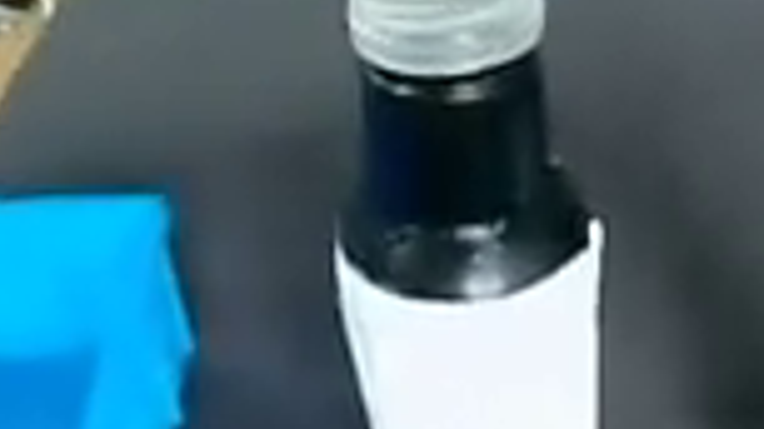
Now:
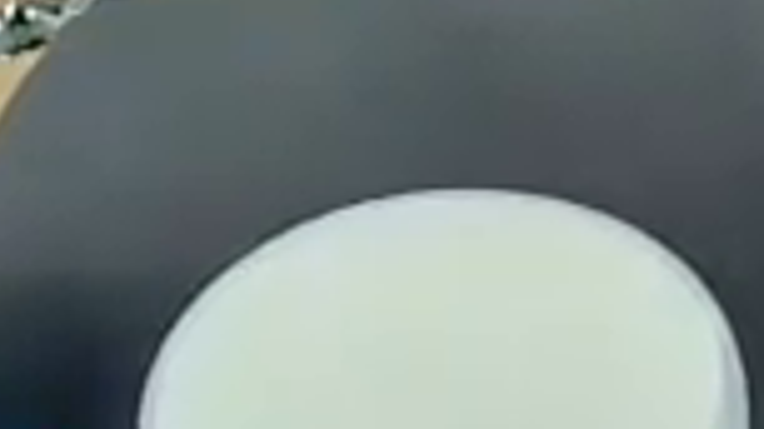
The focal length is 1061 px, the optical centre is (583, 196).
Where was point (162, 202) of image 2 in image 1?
[178, 99]
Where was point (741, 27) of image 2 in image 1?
out of view
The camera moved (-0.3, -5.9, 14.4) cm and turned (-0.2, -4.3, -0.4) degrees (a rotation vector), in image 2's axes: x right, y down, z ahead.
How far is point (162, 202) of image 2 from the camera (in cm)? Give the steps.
In image 1: (178, 99)
Lens distortion: too large to triangulate
Depth ≈ 41.7 cm
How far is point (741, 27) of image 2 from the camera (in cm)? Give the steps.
In image 1: out of view, so can't triangulate
Depth ≈ 52.7 cm
